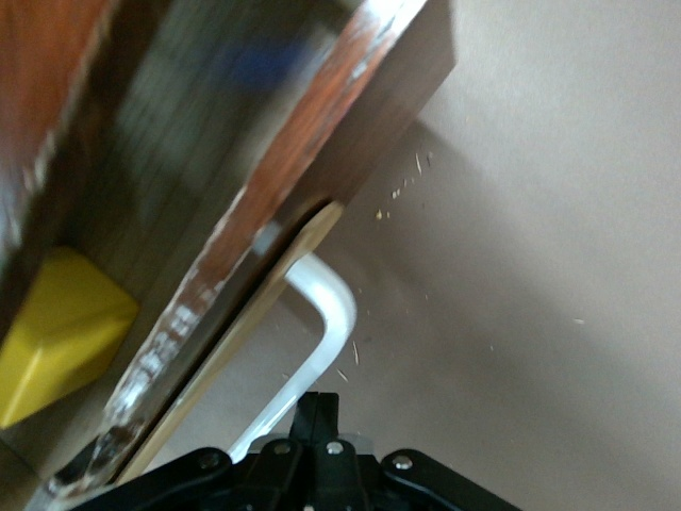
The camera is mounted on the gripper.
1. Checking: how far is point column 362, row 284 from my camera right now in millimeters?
294 millimetres.
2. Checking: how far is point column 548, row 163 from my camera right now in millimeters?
244 millimetres.
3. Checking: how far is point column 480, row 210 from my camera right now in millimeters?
260 millimetres.
